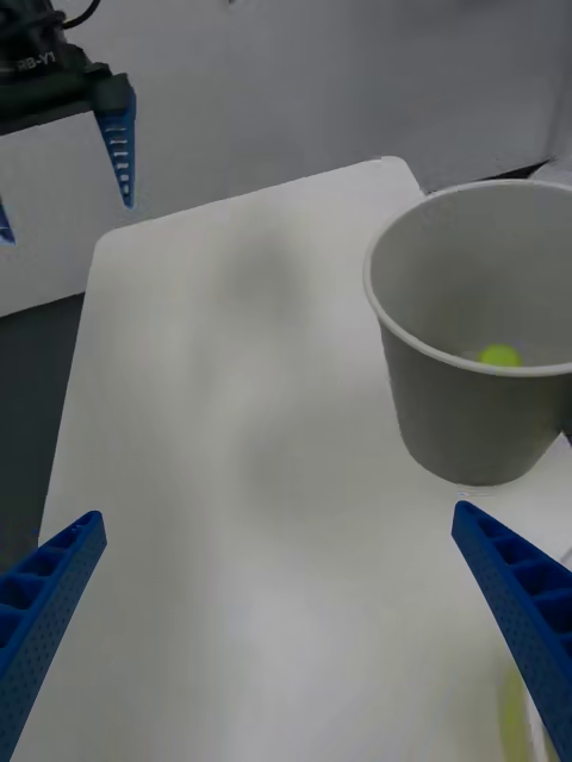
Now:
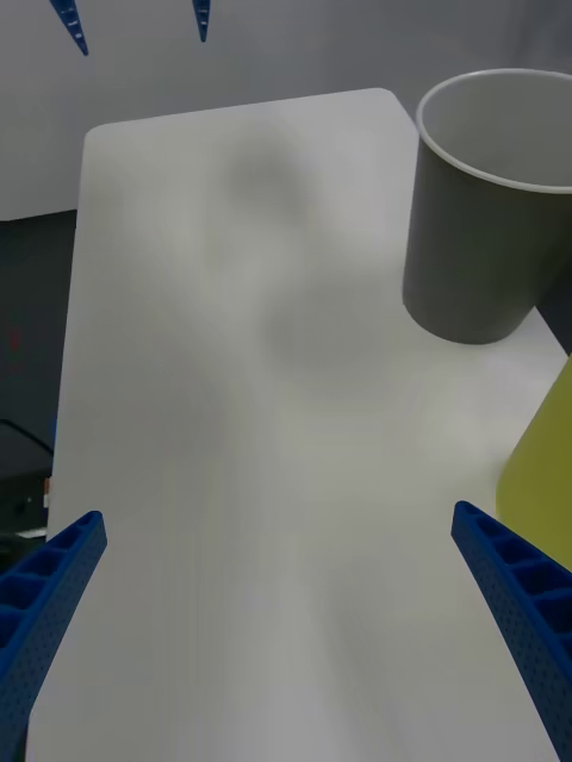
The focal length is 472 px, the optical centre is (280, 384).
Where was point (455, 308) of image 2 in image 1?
[449, 457]
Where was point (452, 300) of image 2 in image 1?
[442, 450]
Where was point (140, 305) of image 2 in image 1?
[125, 441]
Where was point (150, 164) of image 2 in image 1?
[151, 273]
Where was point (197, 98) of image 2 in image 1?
[228, 165]
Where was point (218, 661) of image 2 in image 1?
out of view
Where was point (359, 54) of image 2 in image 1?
[389, 98]
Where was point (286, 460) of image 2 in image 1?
[256, 641]
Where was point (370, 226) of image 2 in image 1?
[369, 332]
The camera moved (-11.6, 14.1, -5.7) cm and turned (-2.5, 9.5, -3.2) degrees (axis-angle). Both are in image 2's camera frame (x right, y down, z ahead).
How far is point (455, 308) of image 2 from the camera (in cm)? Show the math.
In image 1: (449, 457)
Lens distortion: small
With the camera's turn undone = (449, 457) rotated by (2.5, -9.5, 3.2) degrees = (361, 440)
Parallax in y = 440 - 308 = 132 px
Pixels from centre = 440 - 384 = 56 px
Depth = (focal length * move down - pixels from centre * move ahead) / parallax = (472 * 14.1 - 56 * (-5.7)) / 132 = (6655.2 - (-319.2)) / 132 = 6974.4 / 132 = 52.8 cm
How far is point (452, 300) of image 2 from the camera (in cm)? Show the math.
In image 1: (442, 450)
Lens distortion: small
With the camera's turn undone = (442, 450) rotated by (2.5, -9.5, 3.2) degrees = (355, 433)
Parallax in y = 433 - 300 = 133 px
Pixels from centre = 433 - 384 = 49 px
Depth = (focal length * move down - pixels from centre * move ahead) / parallax = (472 * 14.1 - 49 * (-5.7)) / 133 = (6655.2 - (-279.3)) / 133 = 6934.5 / 133 = 52.1 cm
